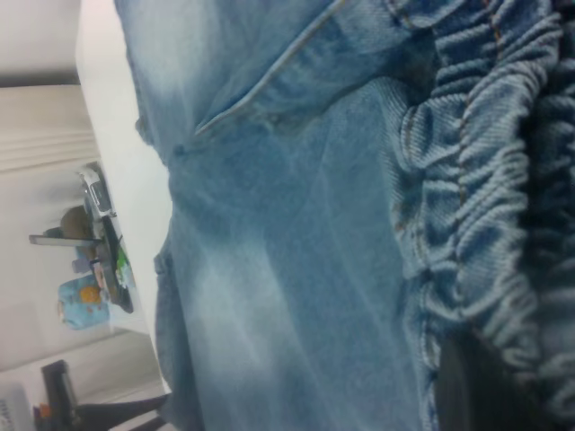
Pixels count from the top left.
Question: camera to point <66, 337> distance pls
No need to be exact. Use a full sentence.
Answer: Relative to the camera, point <66, 337> sits at a depth of 7 ft.

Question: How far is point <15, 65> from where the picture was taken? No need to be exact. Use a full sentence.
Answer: Looking through the camera, point <15, 65> is about 3 ft away.

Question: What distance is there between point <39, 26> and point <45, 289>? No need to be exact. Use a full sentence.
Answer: The direct distance between point <39, 26> and point <45, 289> works out to 5 ft.

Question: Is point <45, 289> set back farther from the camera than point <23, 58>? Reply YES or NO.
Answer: YES.

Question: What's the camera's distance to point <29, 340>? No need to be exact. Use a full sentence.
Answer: Point <29, 340> sits 7 ft from the camera.

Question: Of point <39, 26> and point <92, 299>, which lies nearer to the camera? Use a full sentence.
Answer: Comparing point <39, 26> and point <92, 299>, the smaller distance from the camera belongs to point <39, 26>.

